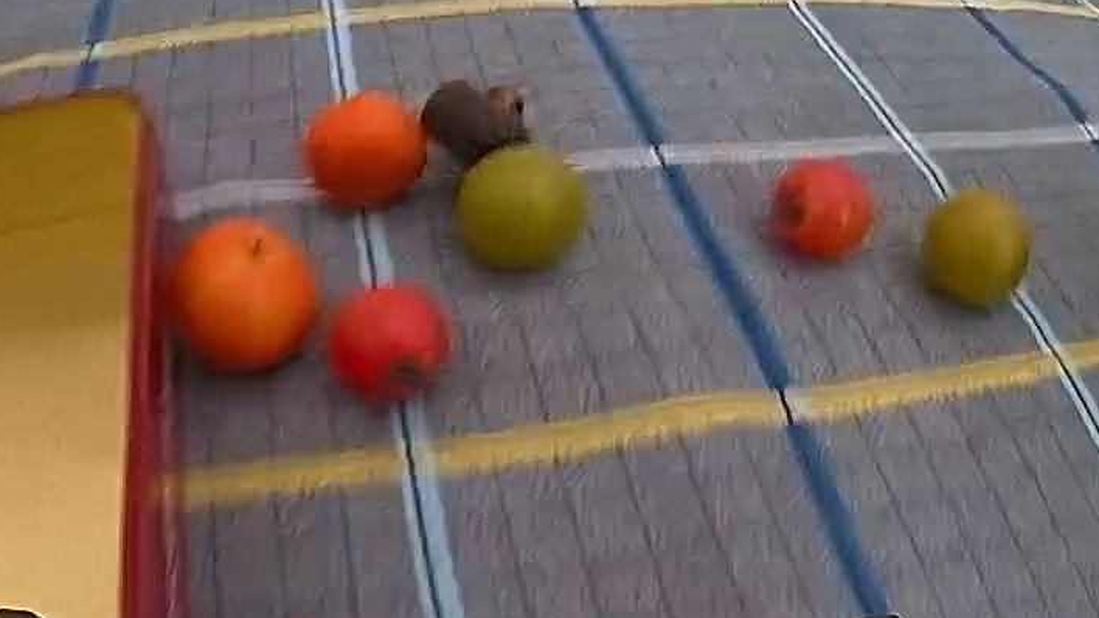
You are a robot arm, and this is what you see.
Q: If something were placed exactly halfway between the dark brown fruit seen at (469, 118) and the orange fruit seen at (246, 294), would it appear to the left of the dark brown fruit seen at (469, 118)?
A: Yes.
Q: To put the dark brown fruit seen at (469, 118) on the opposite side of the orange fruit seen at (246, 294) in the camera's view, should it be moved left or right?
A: Left.
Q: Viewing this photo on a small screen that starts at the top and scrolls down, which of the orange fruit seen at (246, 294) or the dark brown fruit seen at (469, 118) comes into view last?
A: The orange fruit.
